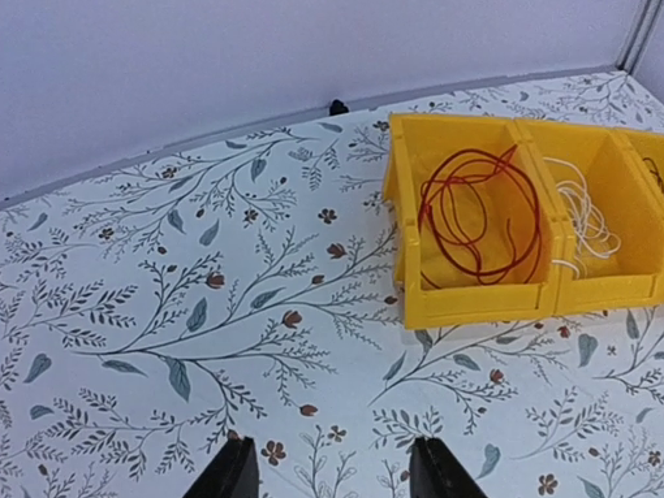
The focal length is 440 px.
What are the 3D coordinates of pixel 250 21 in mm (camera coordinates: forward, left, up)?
(408, 84, 232)

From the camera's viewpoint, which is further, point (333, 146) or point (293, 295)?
point (333, 146)

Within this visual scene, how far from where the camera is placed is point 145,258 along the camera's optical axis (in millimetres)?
374

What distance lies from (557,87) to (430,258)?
0.38m

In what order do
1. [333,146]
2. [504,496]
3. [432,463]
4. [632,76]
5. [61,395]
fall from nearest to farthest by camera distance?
[432,463]
[504,496]
[61,395]
[333,146]
[632,76]

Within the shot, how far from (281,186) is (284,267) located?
93mm

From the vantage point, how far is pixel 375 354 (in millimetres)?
329

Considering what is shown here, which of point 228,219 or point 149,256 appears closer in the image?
point 149,256

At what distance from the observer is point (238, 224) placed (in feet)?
1.31

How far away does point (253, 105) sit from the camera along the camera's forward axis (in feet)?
1.61

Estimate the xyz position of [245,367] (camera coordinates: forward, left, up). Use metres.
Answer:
(0.320, 0.064, -0.089)

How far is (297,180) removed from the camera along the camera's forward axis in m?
0.43

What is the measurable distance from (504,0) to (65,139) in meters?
0.56

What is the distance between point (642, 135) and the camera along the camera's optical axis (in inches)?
14.74

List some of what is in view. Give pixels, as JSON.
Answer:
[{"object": "red-brown cable", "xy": [481, 187]}, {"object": "white cable", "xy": [585, 220]}]

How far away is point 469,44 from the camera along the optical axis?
52.6cm

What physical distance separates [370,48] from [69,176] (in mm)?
388

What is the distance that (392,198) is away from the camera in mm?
399
